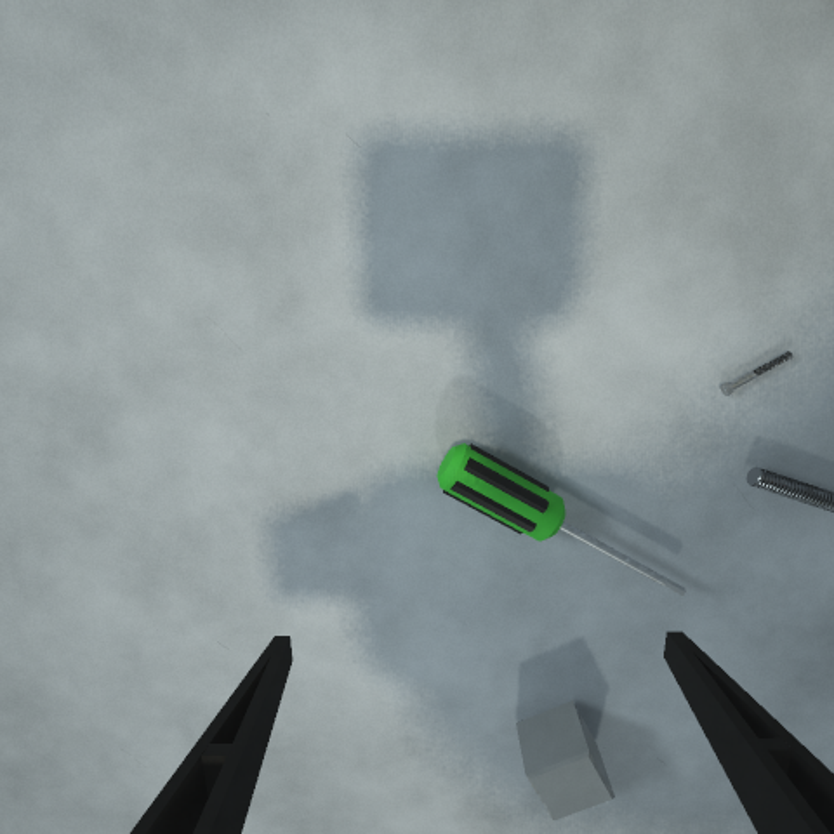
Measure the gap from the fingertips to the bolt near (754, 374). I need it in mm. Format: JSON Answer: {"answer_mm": 157}
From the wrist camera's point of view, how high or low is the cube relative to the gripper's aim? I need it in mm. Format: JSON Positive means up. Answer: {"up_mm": -124}
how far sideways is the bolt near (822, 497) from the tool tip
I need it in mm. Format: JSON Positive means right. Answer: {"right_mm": 144}
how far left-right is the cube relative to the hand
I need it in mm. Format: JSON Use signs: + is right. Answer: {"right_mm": 47}
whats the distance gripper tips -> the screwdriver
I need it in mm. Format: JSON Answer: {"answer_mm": 92}
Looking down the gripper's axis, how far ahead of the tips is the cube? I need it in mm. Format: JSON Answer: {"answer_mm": 81}
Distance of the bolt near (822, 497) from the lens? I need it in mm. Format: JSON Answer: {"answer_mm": 211}
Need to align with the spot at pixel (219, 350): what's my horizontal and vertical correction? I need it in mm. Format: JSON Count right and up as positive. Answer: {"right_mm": -89, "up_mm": 45}
